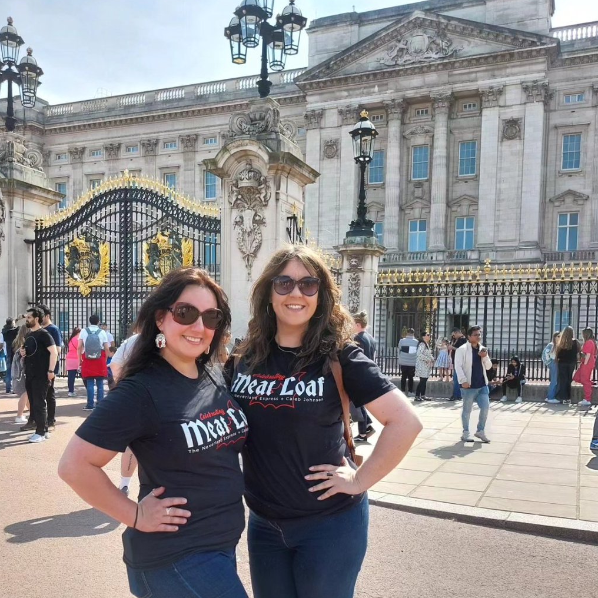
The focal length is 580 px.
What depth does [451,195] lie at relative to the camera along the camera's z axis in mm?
35857

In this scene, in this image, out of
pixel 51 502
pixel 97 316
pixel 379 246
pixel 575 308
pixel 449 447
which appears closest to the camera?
pixel 51 502

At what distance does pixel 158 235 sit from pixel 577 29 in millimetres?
32607

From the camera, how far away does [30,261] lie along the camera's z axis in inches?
540

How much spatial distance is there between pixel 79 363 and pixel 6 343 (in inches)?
63.6

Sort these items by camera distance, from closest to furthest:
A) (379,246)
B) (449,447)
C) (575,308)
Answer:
(449,447) → (379,246) → (575,308)

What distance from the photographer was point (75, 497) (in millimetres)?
5849

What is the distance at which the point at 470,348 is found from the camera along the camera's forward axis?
8.92m

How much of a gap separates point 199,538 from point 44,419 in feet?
23.3

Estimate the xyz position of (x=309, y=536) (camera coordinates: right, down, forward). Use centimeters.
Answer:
(4, 90, 223)

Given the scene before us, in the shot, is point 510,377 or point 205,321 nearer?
point 205,321

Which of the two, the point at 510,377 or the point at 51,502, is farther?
the point at 510,377

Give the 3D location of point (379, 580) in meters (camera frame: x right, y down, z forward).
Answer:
(0.58, 2.01, 4.23)

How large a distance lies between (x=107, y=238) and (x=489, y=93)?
28.1 m

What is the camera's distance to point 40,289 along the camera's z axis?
45.6 ft

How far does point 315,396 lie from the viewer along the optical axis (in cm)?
226

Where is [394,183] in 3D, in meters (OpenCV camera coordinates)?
(6.02, -7.30, 36.43)

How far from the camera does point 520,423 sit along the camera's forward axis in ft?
34.9

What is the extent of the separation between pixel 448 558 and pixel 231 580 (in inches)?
124

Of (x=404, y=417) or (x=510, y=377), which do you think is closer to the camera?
(x=404, y=417)

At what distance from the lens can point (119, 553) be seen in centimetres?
454

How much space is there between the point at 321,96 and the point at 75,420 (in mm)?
32331

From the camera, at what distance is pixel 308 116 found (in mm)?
38013
